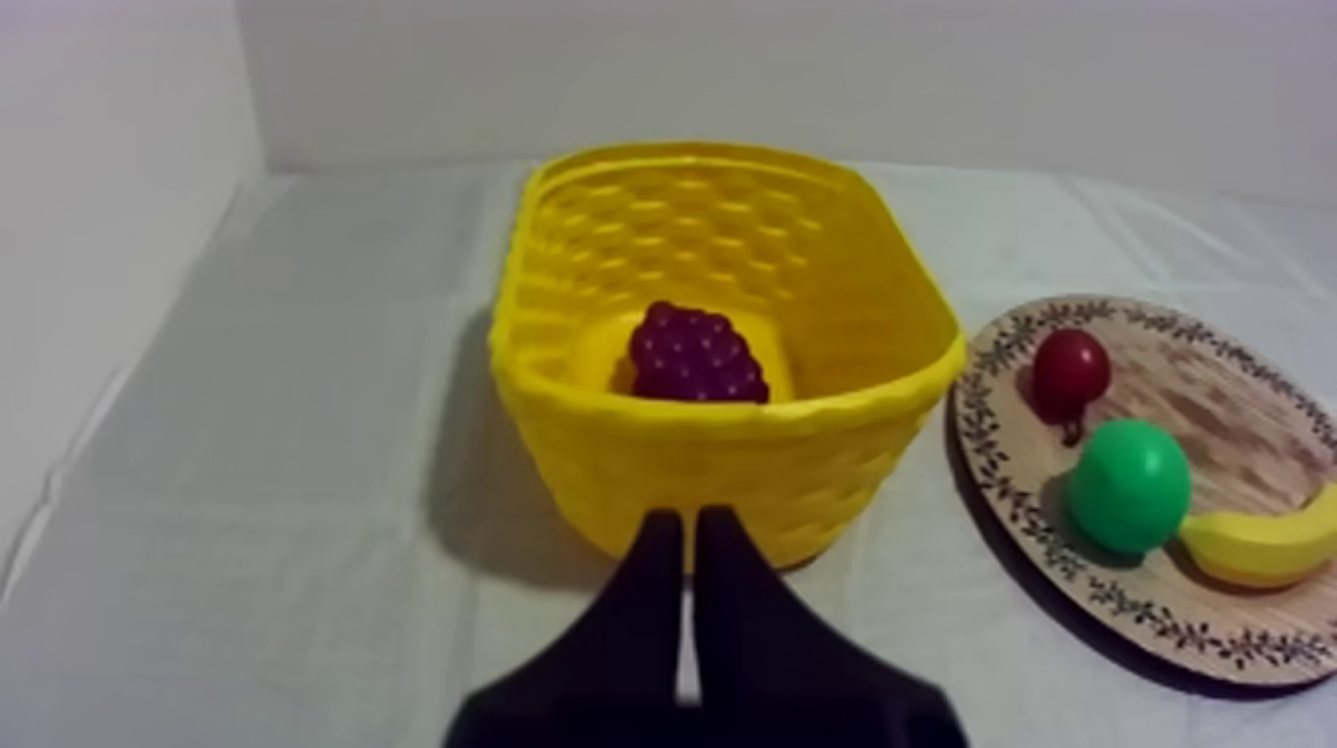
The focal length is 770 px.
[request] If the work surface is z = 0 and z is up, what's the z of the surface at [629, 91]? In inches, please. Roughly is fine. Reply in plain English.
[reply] Its height is 2 inches.
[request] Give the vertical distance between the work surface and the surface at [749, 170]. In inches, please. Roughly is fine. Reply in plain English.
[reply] Its height is 4 inches.
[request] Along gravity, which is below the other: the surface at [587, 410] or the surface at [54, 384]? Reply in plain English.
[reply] The surface at [54, 384] is lower.
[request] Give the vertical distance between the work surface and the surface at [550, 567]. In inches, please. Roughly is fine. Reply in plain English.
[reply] Its height is 0 inches.
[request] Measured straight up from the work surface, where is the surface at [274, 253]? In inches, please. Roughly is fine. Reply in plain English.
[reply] It's 0 inches up.
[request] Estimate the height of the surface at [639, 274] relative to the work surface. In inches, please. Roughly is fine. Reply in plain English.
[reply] Its height is 1 inch.
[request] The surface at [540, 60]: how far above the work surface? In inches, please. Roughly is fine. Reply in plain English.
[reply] Its height is 4 inches.
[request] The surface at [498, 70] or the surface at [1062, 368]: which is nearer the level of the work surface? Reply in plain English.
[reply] It's the surface at [1062, 368].
